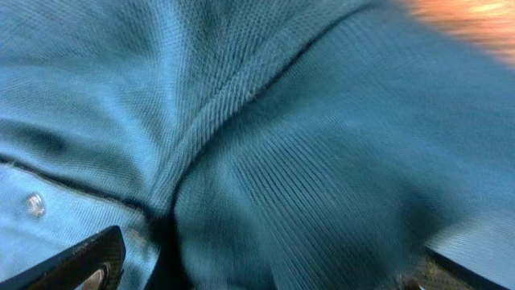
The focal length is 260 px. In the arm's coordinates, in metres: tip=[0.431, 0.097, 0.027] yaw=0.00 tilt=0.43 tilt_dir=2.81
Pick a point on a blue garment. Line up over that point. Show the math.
Blue garment: pixel (295, 124)
Where the gripper would land: (257, 236)
Error right in the image ≈ 0.010 m
Error up in the image ≈ 0.042 m
Image right, in the arm's axes = (cos(yaw), sin(yaw)) = (cos(0.00), sin(0.00)) = (1.000, 0.000)
Image up, in the arm's axes = (-sin(yaw), cos(yaw)) = (0.000, 1.000)
Move = error right × image right + error up × image up = 0.010 × (1.000, 0.000) + 0.042 × (0.000, 1.000) = (0.010, 0.042) m
New position = tip + move = (0.431, 0.097) + (0.010, 0.042) = (0.441, 0.139) m
Distance to move = √(0.010² + 0.042²) = 0.043 m
Lined up already (within 0.02 m)? 0.043 ≥ 0.02, so no
